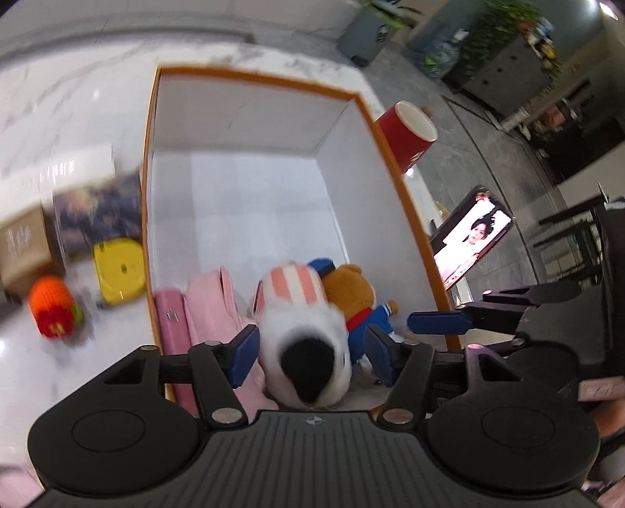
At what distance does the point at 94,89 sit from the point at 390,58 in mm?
2002

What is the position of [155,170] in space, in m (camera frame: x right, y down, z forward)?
(-0.165, -0.092, 0.259)

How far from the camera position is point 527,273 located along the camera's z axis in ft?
4.997

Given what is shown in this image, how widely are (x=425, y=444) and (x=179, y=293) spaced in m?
0.169

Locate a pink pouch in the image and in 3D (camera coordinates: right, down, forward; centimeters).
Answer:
(206, 309), at (-6.8, 3.1, 17.2)

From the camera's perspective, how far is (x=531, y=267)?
1.588 metres

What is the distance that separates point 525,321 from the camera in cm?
13.3

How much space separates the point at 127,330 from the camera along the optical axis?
20.2cm

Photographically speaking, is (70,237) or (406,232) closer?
(70,237)

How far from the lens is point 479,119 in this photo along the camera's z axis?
2093mm

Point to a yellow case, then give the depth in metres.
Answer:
(118, 270), 0.199 metres

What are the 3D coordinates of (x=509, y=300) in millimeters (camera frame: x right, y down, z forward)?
(139, 30, 173)

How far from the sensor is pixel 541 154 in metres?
2.898

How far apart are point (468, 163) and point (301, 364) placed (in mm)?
1779

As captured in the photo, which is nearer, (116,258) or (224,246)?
(116,258)

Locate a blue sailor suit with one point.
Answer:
(359, 331)

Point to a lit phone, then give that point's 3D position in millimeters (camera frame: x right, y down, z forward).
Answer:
(468,238), at (163, -22, 278)

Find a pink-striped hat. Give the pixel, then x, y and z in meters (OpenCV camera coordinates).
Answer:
(292,285), at (-0.016, 0.018, 0.205)

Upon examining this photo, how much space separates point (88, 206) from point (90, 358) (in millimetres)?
126

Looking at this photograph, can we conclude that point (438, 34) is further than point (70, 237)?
Yes

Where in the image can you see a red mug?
(410, 133)

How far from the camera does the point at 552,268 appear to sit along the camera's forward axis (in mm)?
1791

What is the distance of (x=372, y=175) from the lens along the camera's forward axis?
28.3 centimetres
